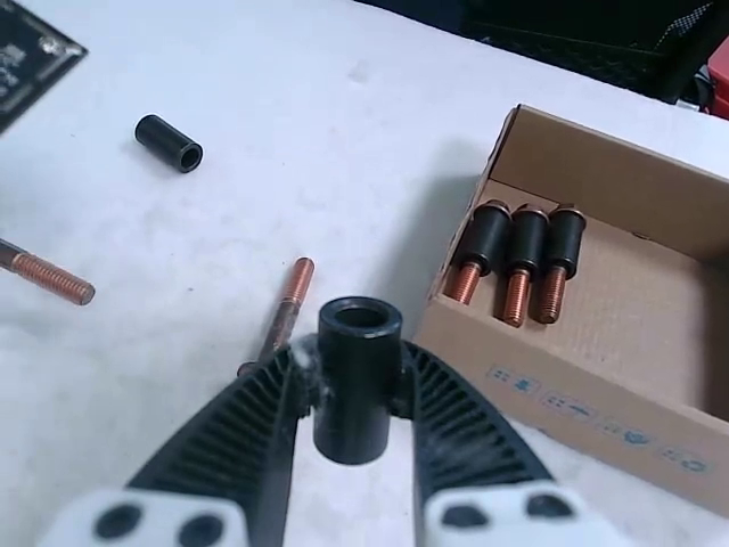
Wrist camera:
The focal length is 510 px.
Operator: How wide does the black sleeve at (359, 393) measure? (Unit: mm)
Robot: about 19 millimeters
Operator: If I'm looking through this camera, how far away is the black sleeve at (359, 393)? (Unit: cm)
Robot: about 12.1 centimeters
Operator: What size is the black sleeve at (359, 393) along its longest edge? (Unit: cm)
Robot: about 4.2 centimeters
